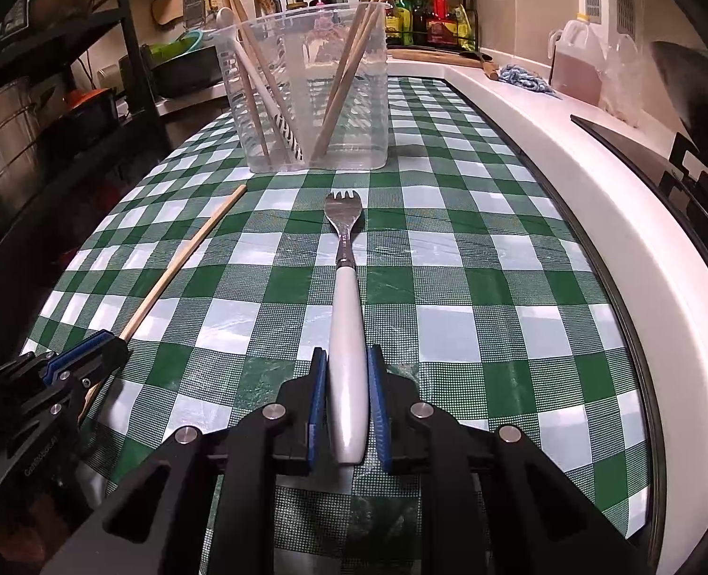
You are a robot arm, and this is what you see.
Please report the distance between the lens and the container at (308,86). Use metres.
0.194
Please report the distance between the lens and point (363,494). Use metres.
0.092
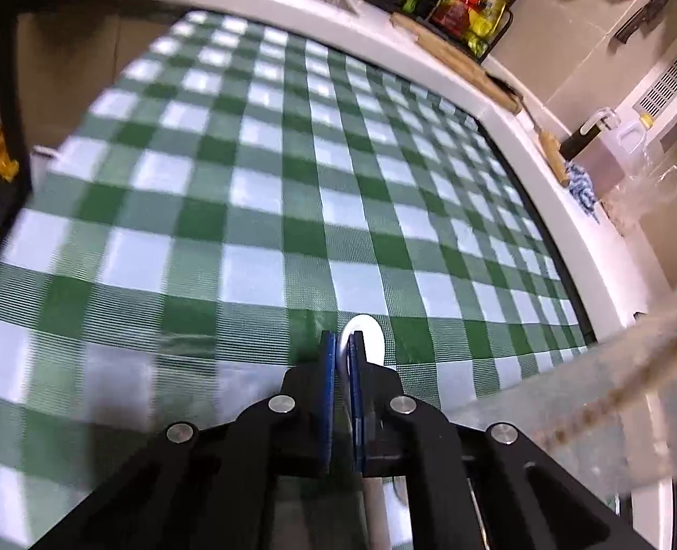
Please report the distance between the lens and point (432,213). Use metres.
0.254
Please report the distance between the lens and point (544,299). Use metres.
0.286
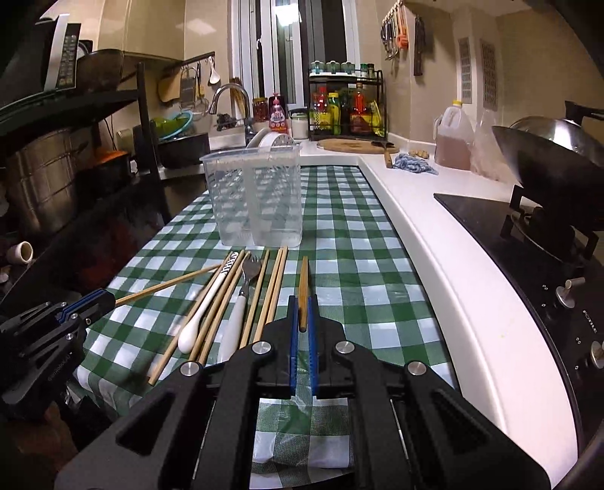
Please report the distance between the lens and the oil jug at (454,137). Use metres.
0.588
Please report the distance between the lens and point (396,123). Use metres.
0.904
